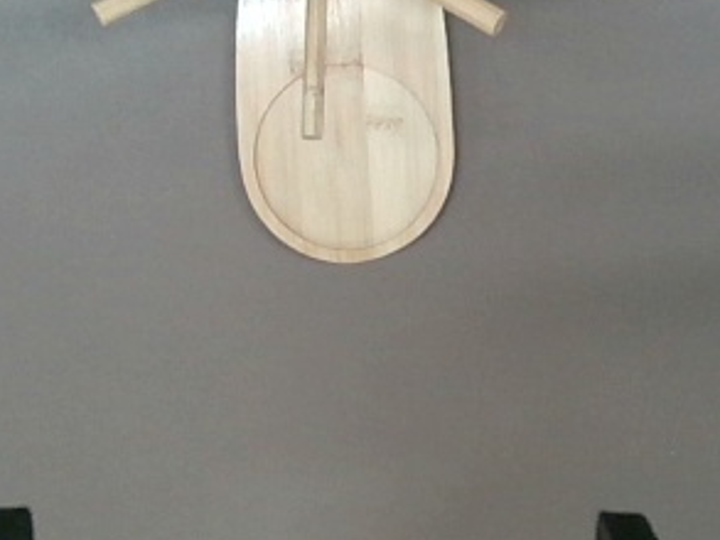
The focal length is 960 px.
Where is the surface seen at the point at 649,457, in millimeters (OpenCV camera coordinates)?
(199, 128, 657)

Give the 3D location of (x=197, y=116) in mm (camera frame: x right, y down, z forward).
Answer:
(-106, -101, 618)

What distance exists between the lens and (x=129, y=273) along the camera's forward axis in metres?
0.643

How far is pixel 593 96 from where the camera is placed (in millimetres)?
606

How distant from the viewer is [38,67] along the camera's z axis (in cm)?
61.5

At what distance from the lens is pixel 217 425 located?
0.664 metres

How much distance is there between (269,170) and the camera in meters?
0.615

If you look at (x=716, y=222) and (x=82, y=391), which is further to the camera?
(x=82, y=391)

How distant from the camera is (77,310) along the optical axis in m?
0.650

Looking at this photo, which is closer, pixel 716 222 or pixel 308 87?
pixel 308 87

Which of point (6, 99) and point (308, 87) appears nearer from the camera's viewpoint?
point (308, 87)

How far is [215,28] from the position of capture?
1.987 feet

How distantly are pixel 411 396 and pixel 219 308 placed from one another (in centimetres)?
14.3

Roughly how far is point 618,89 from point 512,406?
0.223 metres

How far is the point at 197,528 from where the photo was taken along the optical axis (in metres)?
0.681

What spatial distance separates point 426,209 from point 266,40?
5.85 inches

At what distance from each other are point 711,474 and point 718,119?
24.4 centimetres
